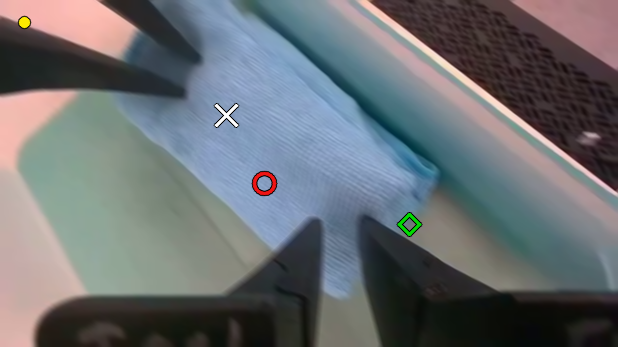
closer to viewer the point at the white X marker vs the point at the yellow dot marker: the point at the white X marker
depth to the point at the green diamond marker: 14.0cm
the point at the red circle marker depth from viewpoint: 13.8cm
